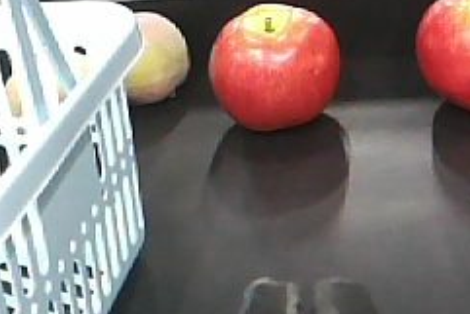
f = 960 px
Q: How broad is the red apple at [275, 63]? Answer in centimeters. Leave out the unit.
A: 9.6
